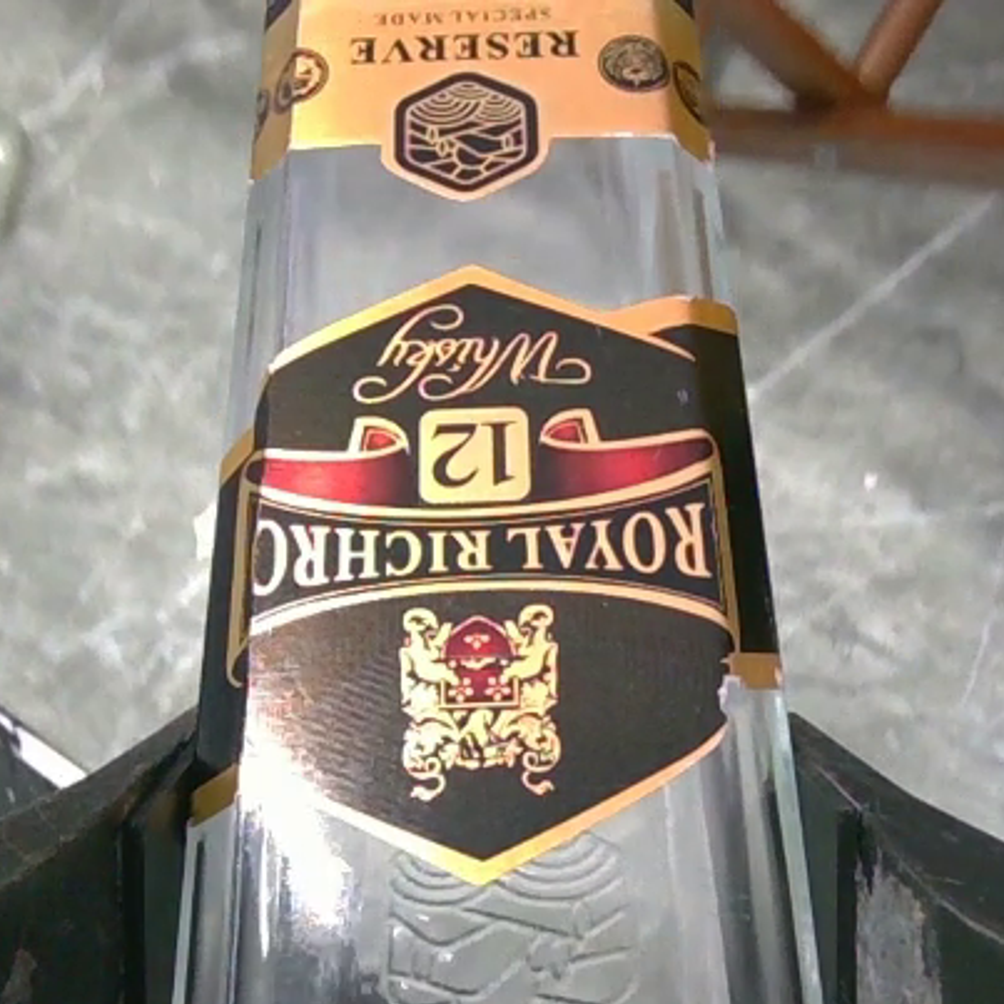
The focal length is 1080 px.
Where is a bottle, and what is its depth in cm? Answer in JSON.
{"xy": [499, 970], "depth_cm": 9.9}
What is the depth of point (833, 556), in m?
0.370
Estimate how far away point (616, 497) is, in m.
0.118
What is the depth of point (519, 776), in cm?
10.6
